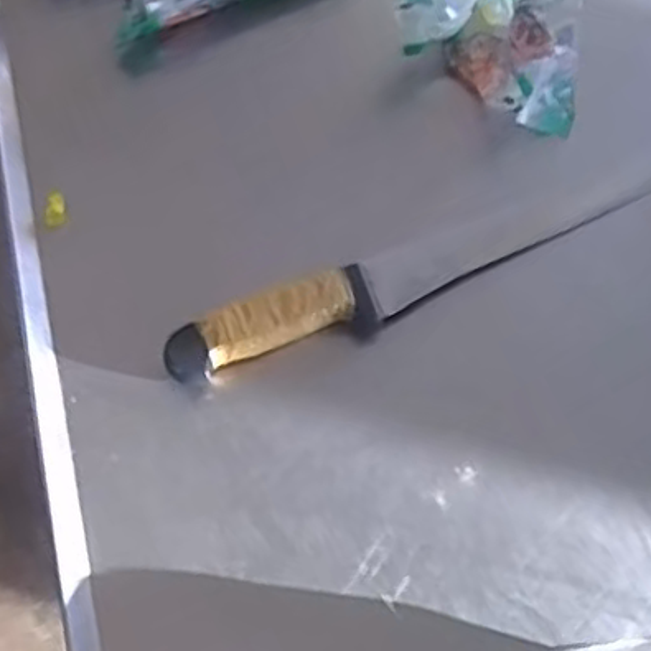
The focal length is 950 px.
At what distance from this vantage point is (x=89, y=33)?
0.74m

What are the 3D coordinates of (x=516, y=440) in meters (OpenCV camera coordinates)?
(0.119, 0.072, 0.597)

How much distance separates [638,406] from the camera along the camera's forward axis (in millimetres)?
611

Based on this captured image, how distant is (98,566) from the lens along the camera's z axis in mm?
545

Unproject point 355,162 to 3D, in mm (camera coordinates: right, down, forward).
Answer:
(24, -131, 774)

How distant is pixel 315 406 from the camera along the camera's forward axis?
601 mm

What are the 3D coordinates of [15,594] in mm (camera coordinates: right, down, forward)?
(-418, 363, 1261)

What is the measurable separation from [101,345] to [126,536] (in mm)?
221

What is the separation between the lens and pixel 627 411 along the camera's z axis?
609mm

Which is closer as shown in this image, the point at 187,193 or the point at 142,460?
the point at 142,460

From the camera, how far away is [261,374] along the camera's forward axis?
2.012 ft

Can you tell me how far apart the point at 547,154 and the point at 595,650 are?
13.88 inches

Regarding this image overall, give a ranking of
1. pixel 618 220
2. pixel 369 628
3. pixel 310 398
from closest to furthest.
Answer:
1. pixel 369 628
2. pixel 310 398
3. pixel 618 220

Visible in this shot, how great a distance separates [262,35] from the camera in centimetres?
77.7

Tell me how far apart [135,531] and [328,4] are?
0.47 meters

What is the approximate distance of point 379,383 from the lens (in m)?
0.61

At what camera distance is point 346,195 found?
2.517ft

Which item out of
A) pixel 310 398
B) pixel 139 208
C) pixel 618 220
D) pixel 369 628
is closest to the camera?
pixel 369 628

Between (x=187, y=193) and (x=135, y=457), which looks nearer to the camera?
(x=135, y=457)

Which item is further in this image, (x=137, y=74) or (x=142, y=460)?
(x=137, y=74)

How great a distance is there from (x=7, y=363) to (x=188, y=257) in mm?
716

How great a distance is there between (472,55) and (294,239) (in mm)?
198

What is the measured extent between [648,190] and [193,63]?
36.2 cm
